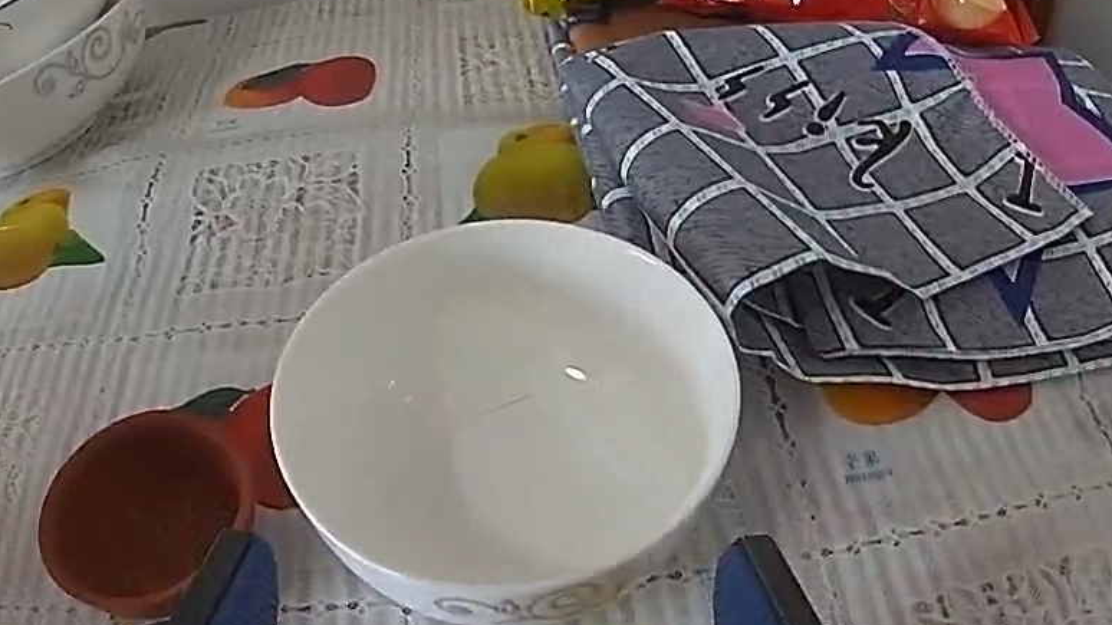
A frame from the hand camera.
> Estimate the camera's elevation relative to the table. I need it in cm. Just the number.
23.4
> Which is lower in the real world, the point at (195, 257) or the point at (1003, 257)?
point at (195, 257)
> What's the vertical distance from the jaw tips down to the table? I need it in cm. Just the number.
11.5
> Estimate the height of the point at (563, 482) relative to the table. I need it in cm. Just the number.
1.7
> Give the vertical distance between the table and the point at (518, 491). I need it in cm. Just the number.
1.6
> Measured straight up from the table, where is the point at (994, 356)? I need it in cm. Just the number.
1.6
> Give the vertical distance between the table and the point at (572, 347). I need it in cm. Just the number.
3.2
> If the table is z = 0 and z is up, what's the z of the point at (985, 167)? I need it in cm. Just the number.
3.3
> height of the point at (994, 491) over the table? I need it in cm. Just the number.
0.0
